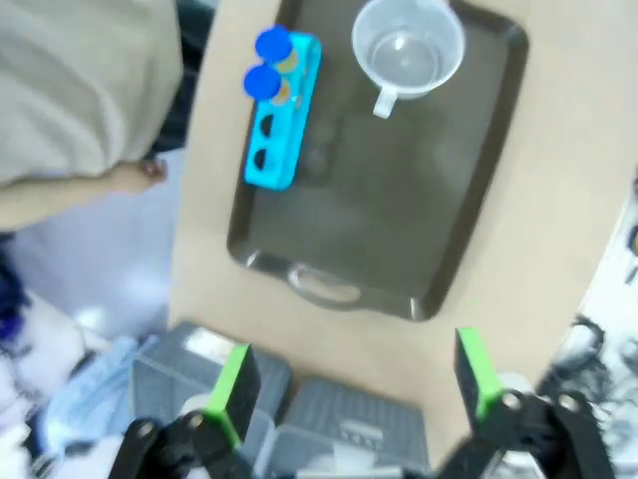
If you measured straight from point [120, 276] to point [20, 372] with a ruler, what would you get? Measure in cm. 231.2
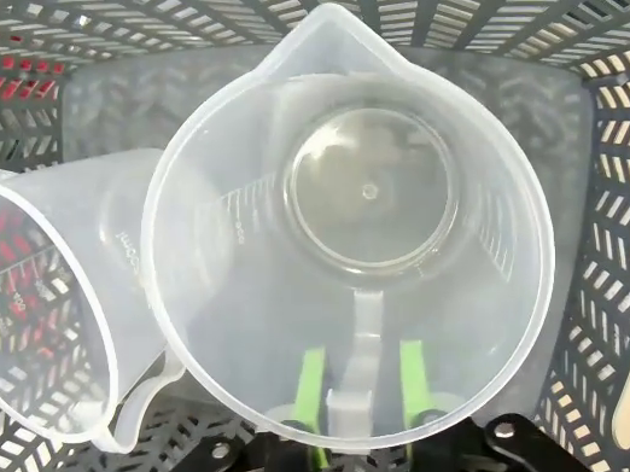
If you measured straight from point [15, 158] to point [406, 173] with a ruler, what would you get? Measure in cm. 19.5
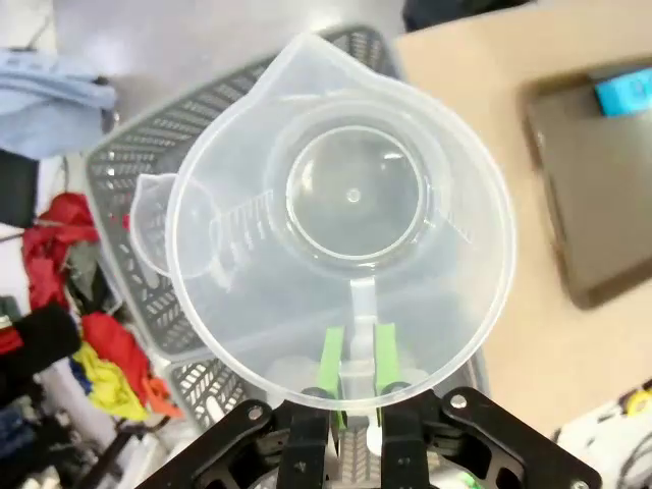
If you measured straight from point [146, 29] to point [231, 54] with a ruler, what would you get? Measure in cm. 45.7
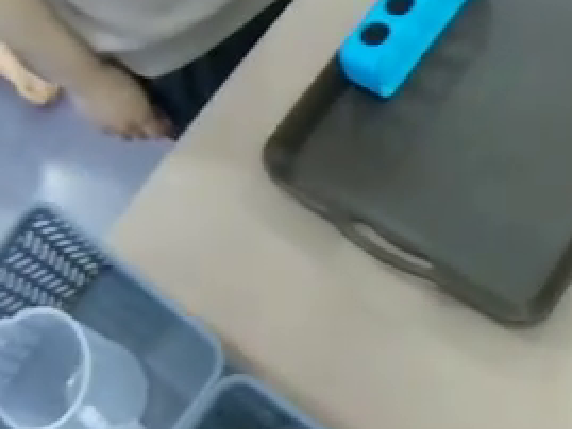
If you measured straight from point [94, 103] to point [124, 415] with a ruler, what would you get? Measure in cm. 42.6
